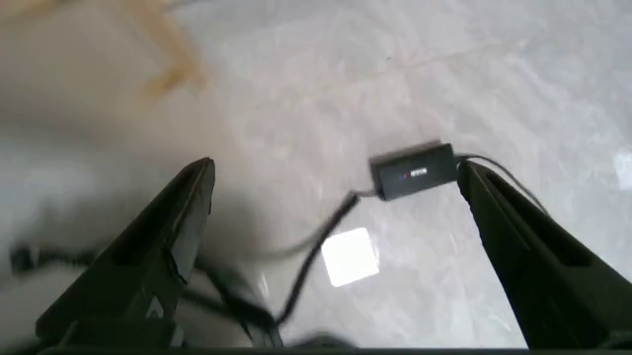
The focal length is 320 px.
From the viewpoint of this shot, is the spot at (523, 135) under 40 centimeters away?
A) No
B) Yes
A
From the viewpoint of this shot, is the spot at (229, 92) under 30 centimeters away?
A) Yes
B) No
B
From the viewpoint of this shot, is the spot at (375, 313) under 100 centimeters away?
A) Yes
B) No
A
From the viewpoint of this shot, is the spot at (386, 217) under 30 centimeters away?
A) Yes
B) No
B
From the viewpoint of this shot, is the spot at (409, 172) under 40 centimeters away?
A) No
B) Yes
A
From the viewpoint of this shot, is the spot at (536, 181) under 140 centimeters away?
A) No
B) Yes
B
